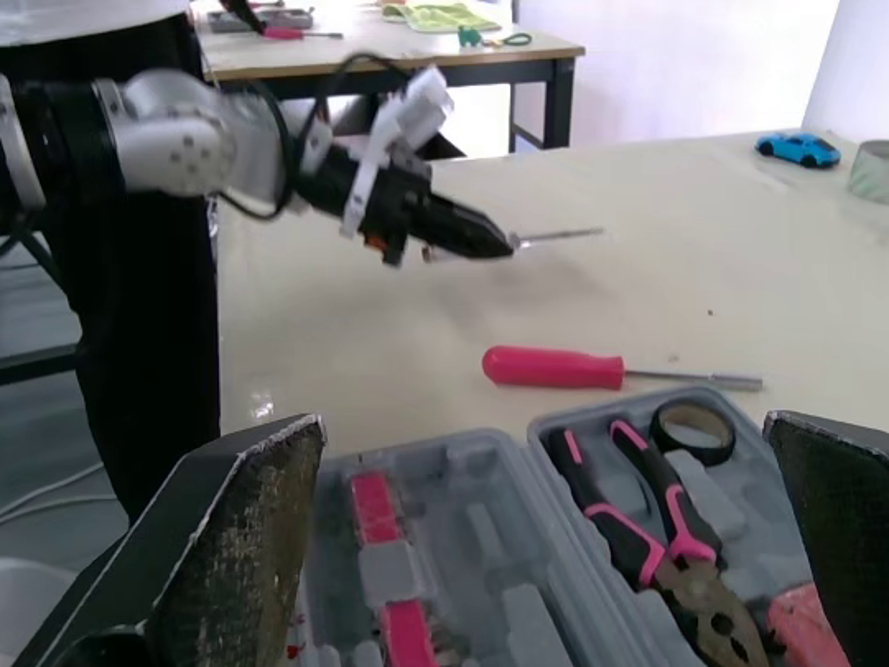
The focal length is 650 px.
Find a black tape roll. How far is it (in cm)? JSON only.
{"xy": [690, 412], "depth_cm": 34.2}
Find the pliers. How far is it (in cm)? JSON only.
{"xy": [716, 625], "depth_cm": 25.1}
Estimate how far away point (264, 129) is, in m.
0.384
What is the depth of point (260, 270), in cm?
52.3
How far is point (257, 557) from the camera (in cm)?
7.4
